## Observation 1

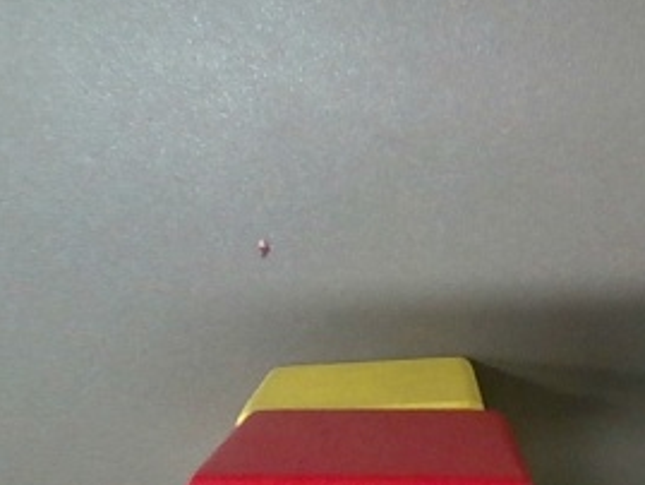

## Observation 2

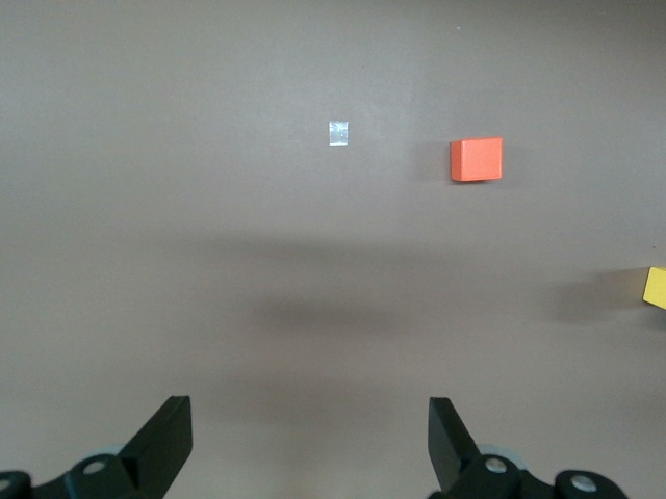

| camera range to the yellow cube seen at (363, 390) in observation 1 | 19.7 cm |
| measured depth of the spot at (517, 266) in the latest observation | 55.9 cm |
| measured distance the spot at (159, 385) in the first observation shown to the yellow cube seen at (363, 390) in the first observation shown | 5.9 cm |
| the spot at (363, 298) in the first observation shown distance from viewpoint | 22.5 cm |
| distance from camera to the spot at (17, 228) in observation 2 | 54.6 cm |
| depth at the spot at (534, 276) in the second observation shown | 56.2 cm |
